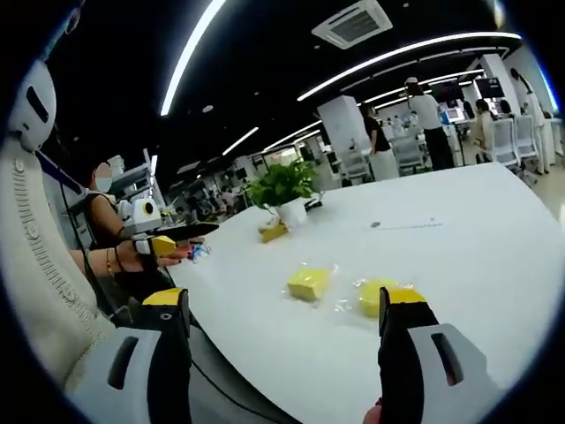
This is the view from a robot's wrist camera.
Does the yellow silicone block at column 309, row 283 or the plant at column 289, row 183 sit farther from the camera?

plant

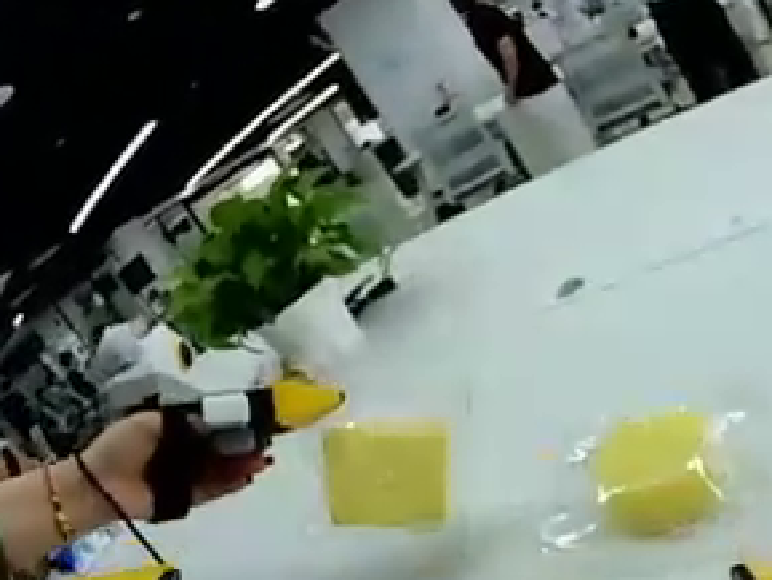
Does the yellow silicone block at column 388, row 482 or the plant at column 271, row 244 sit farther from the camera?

plant

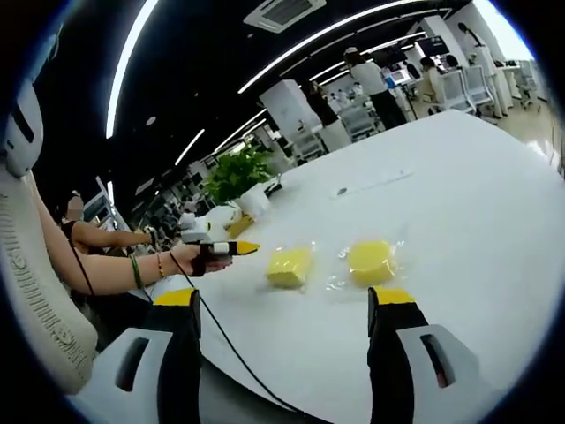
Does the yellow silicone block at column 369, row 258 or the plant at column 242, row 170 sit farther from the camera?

plant

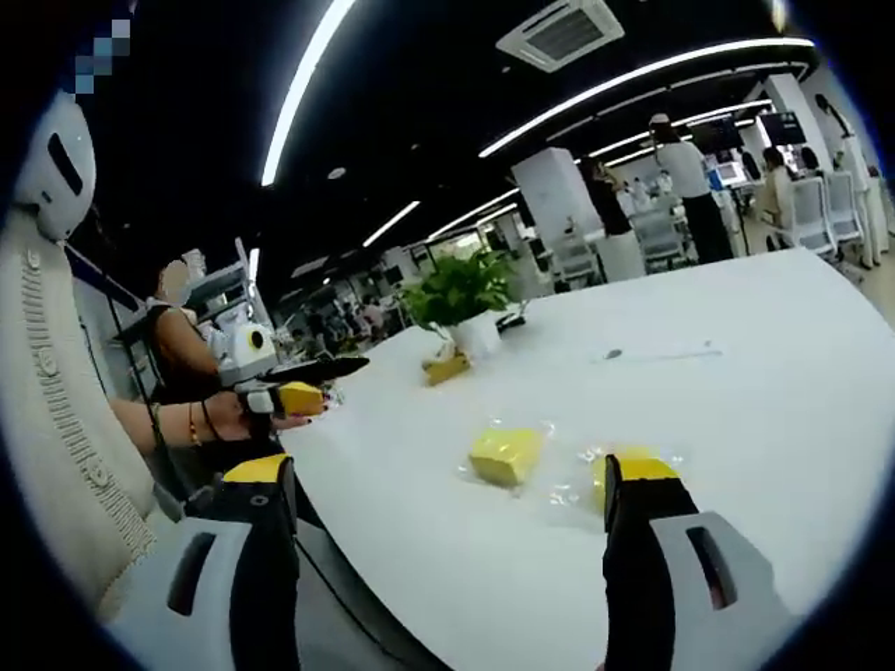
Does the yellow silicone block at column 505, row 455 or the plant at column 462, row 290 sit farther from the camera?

plant

